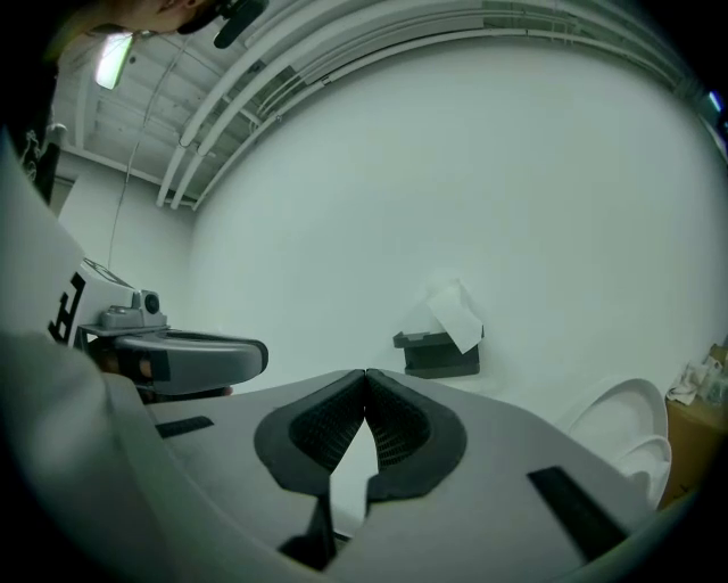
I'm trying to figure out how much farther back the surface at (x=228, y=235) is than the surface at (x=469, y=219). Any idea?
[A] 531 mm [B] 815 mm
[A] 531 mm
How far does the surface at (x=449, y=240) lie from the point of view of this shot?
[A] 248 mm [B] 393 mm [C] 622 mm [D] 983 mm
[B] 393 mm
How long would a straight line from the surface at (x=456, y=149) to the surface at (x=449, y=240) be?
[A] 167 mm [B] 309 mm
[B] 309 mm
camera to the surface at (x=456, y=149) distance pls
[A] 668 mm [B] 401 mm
[B] 401 mm
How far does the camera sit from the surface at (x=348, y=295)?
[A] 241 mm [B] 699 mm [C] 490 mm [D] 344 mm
[C] 490 mm
